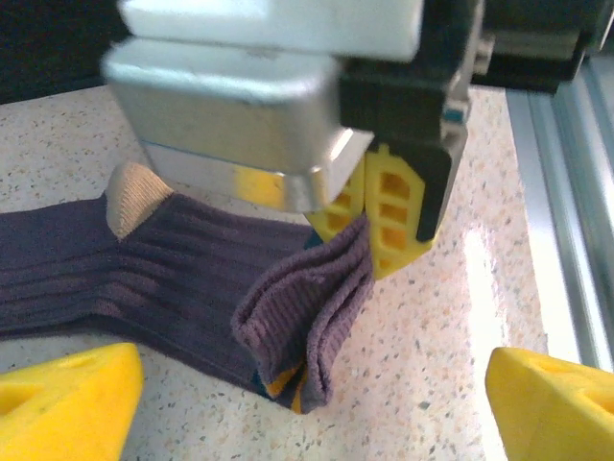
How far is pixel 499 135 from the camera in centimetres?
24.6

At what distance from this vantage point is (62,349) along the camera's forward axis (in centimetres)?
20.0

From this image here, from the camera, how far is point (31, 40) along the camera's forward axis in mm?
245

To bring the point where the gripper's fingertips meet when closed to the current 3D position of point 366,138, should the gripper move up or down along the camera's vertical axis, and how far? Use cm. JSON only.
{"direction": "up", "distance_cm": 5.1}

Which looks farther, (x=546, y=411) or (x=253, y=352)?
(x=253, y=352)

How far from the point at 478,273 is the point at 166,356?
17.5 centimetres

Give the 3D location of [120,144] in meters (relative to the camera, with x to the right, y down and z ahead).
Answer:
(-0.131, -0.060, 0.260)

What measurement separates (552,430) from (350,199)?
86 millimetres

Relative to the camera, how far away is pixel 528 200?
22.4cm

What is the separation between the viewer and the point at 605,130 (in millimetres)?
244

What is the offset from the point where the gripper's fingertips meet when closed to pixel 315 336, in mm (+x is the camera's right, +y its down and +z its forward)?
(2, 4, 40)

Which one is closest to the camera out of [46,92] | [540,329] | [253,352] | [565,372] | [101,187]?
[565,372]

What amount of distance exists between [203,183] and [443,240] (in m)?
0.177

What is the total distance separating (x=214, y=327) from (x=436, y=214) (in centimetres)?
13.3

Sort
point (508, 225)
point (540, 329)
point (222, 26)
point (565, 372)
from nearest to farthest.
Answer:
point (222, 26)
point (565, 372)
point (540, 329)
point (508, 225)

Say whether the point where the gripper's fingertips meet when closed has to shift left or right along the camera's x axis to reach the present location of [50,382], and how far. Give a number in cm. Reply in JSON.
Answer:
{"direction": "left", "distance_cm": 5.0}

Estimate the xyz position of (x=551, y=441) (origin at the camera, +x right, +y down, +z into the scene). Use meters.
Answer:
(0.046, 0.040, 0.069)

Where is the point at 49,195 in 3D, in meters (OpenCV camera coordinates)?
(-0.170, -0.023, 0.245)

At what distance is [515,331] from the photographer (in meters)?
0.192

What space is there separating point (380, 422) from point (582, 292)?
0.419 ft

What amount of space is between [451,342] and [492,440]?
46 mm

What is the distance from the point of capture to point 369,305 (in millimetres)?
202

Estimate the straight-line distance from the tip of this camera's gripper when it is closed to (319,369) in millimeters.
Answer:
42

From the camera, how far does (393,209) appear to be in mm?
133

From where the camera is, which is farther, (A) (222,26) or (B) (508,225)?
(B) (508,225)

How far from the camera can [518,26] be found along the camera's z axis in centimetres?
8.9
